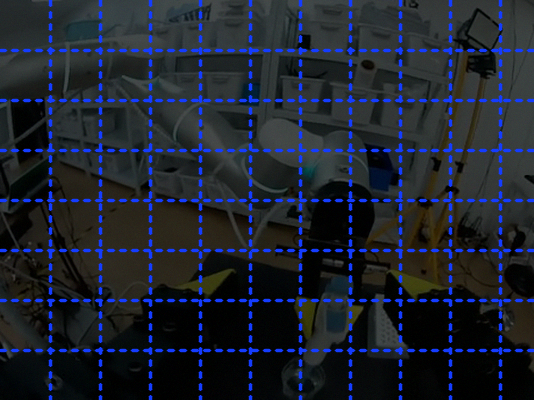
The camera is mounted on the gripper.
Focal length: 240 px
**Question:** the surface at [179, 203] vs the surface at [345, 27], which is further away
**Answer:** the surface at [179, 203]

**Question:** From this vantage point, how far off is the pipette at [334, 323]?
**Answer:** around 0.17 m

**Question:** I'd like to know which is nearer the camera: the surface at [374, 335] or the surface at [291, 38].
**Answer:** the surface at [374, 335]

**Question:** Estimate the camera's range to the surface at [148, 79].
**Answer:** around 0.44 m

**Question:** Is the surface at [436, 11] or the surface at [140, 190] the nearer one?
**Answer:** the surface at [436, 11]

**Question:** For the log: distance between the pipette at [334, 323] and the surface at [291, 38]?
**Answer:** around 1.96 m

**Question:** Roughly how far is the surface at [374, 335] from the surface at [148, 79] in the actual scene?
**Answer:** around 0.69 m

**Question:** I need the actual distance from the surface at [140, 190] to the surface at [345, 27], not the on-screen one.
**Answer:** around 2.40 m

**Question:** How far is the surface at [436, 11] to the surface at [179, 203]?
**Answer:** around 2.92 m

